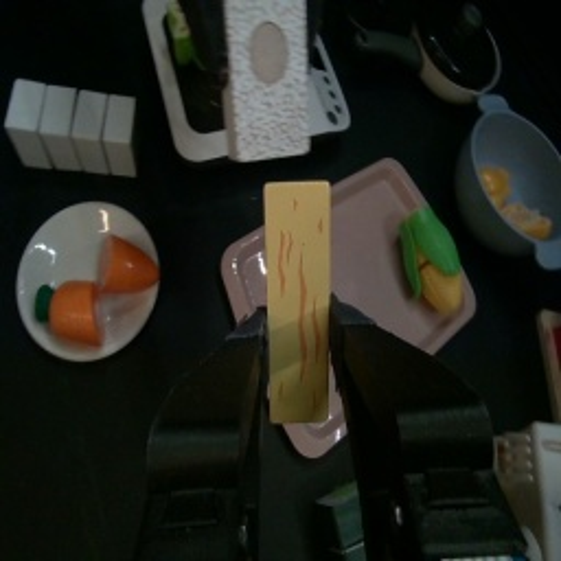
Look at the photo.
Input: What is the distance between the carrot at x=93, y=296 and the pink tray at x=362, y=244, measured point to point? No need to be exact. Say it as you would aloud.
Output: Twenty-six centimetres.
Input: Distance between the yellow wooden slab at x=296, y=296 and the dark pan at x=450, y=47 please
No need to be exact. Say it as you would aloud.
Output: Forty-five centimetres.
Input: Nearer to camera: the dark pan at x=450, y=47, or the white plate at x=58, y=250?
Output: The white plate.
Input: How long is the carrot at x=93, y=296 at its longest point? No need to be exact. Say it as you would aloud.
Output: Five centimetres.
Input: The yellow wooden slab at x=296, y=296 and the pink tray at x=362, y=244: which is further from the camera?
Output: The pink tray.
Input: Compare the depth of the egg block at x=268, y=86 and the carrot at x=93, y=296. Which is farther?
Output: The carrot.
